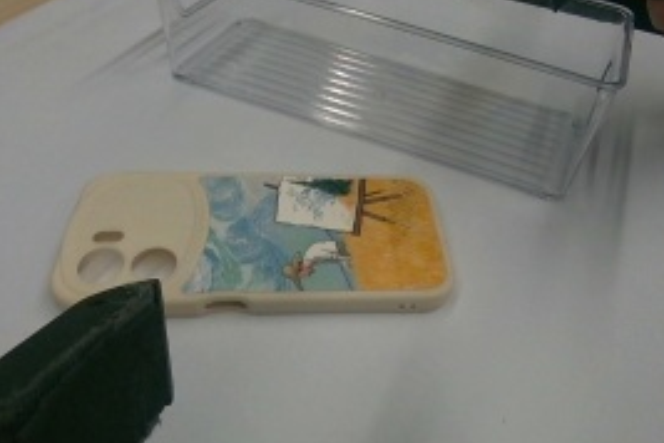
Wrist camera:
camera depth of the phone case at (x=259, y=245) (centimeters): 24.6
